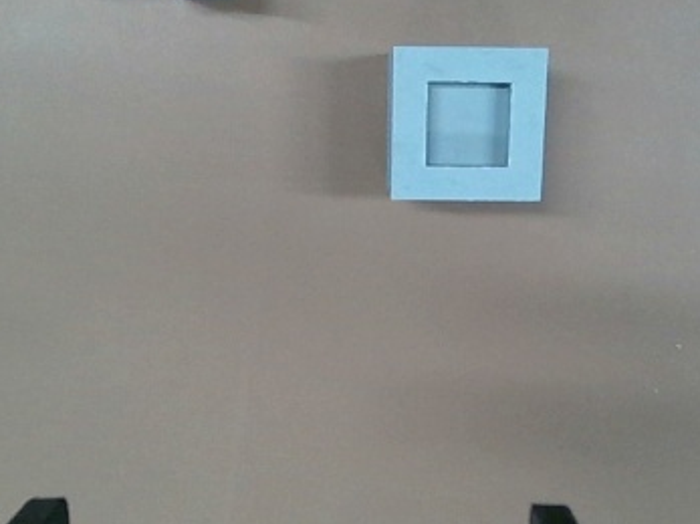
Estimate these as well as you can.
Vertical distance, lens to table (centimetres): 53.4
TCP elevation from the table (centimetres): 39.1
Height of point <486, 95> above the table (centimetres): 7.3
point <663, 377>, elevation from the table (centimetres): 0.0
